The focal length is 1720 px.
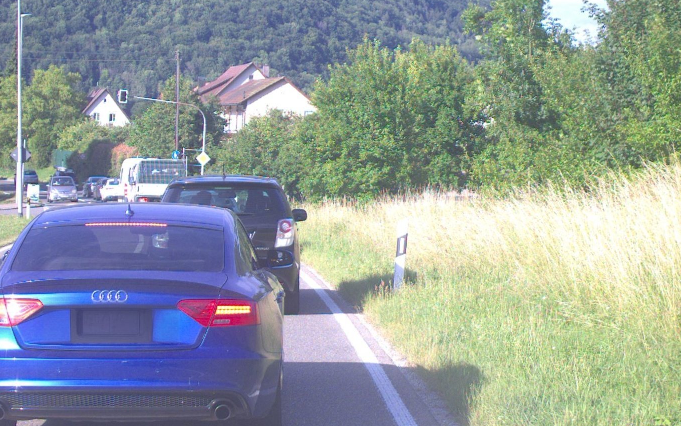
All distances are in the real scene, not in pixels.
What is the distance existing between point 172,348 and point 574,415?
2.66 metres

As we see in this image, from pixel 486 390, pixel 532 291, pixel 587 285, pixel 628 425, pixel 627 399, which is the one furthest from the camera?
pixel 532 291

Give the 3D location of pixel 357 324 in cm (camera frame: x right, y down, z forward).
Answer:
(18, 119, 1851)

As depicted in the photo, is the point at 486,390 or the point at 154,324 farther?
the point at 486,390

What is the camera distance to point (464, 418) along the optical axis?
37.5ft

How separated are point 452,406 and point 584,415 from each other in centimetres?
225

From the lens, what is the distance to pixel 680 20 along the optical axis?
26623 mm

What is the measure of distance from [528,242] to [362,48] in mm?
40506

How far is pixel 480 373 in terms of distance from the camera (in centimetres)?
1290

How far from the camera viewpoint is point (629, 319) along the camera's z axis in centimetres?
1582

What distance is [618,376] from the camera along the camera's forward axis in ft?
38.8

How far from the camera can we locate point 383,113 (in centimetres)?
6173

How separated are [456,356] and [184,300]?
520cm

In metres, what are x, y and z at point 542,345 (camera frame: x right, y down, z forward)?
(1.60, 1.05, 13.65)

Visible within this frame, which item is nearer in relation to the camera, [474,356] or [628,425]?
[628,425]

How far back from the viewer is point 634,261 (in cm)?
1589

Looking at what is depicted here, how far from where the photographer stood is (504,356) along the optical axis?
13.4 metres

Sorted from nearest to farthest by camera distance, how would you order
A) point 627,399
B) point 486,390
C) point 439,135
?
1. point 627,399
2. point 486,390
3. point 439,135

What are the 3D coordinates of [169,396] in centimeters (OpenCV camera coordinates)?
(-87, 93, 880)

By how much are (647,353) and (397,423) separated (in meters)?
2.97

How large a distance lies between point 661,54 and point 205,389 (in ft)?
62.0

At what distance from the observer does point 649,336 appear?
1368 centimetres

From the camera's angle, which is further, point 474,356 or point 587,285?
point 587,285
